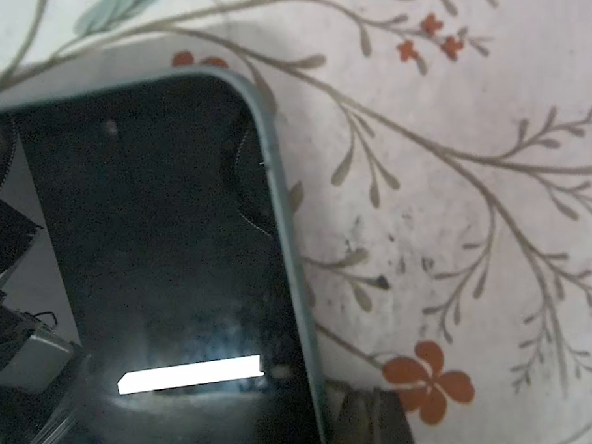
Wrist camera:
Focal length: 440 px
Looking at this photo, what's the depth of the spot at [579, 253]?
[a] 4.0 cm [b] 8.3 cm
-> [b] 8.3 cm
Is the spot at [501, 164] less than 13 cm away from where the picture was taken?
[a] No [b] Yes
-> [b] Yes
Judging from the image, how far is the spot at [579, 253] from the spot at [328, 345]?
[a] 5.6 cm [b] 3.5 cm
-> [a] 5.6 cm
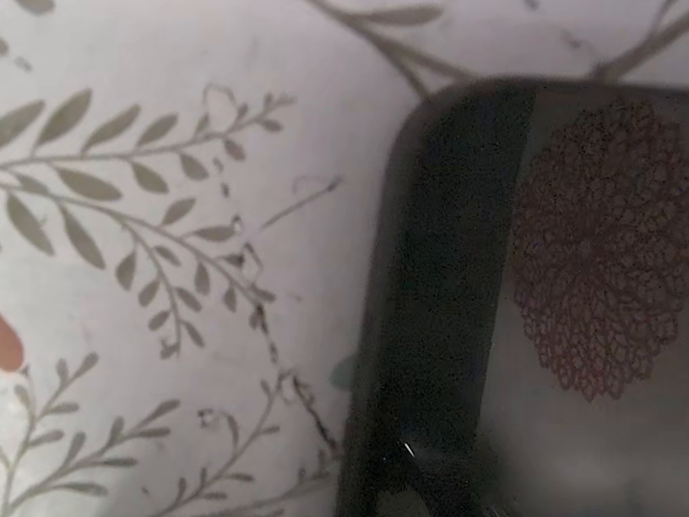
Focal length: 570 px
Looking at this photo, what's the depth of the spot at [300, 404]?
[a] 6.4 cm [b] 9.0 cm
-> [b] 9.0 cm
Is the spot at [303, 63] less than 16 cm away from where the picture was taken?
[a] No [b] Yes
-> [b] Yes
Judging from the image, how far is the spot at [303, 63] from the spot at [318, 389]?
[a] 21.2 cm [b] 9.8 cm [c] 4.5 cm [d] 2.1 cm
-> [c] 4.5 cm
